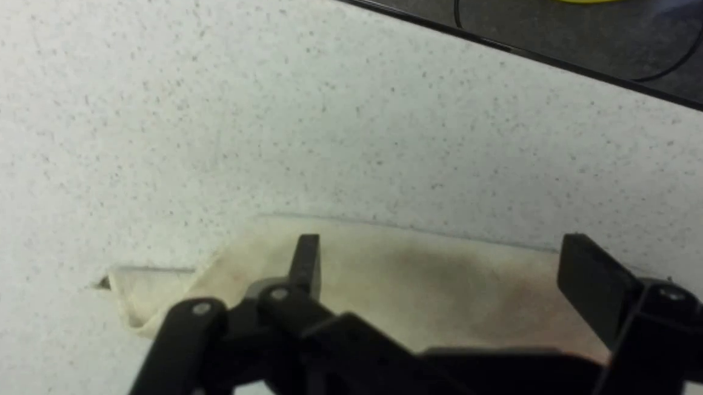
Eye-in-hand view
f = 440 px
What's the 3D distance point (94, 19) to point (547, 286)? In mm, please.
Somewhere around 271 mm.
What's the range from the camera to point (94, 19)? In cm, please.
I'd say 21.4 cm.
